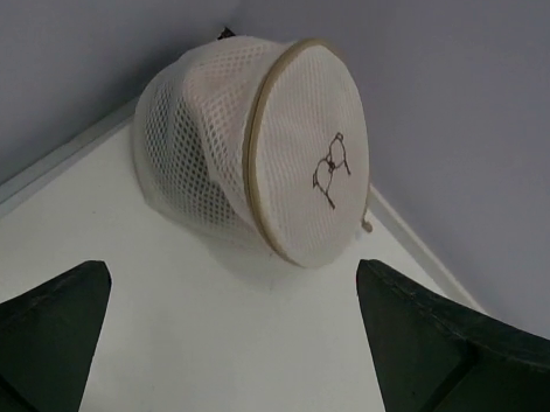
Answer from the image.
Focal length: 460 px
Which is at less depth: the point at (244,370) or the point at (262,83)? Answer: point at (262,83)
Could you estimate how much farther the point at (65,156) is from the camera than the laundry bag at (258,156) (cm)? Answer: 8.2
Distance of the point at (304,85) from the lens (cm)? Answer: 30.7
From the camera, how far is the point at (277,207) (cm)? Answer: 29.2
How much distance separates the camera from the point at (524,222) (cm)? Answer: 40.3
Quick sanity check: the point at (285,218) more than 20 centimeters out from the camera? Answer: yes
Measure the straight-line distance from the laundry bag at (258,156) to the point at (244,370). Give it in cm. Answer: 18.2
